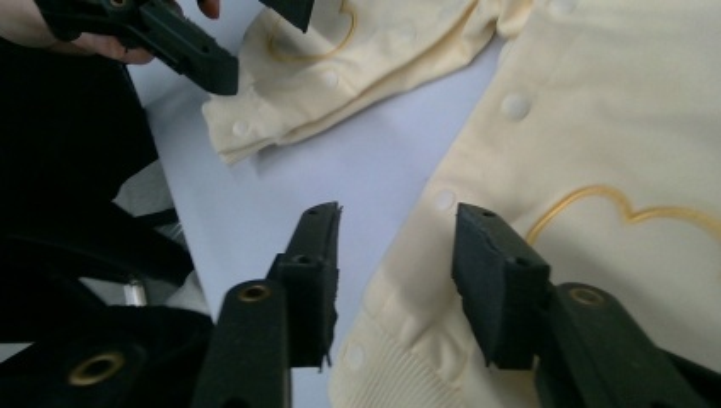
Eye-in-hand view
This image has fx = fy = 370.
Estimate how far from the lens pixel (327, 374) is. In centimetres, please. It's roughly 15.4 centimetres from the lens.
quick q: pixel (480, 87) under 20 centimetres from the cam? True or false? True
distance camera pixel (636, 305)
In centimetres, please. Roughly 9.6 centimetres.
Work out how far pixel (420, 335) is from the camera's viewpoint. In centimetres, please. 11.7 centimetres.
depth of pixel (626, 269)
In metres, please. Close to 0.101 metres.
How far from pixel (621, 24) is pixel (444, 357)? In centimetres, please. That's roughly 12.8 centimetres.
